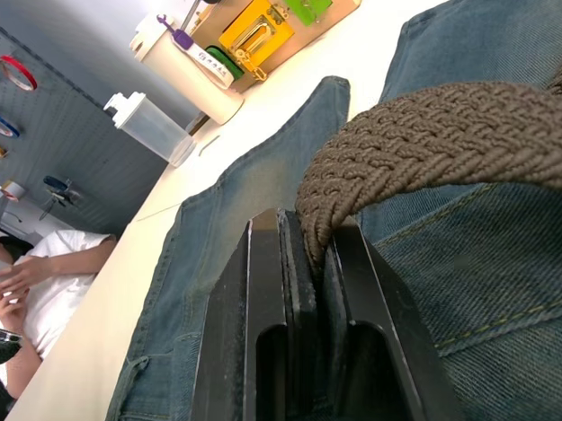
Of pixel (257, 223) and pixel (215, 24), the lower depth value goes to pixel (257, 223).
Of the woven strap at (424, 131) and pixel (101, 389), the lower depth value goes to the woven strap at (424, 131).
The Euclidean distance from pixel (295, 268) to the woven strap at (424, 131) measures 0.038 m.
